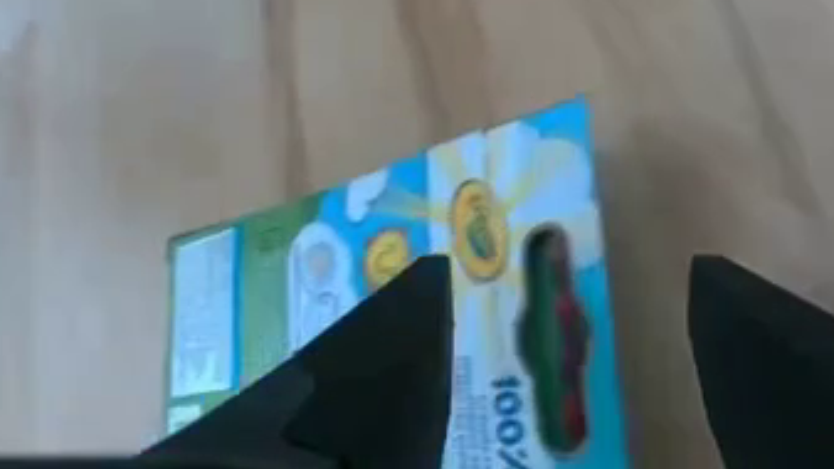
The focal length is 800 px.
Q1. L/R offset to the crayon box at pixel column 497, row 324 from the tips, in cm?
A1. The left-right offset of the crayon box at pixel column 497, row 324 with respect to the end effector is 1.1 cm left.

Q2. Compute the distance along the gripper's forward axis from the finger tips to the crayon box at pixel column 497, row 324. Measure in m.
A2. Counting only the direction the gripper points, the crayon box at pixel column 497, row 324 is ahead of the jaw tips by 0.009 m.

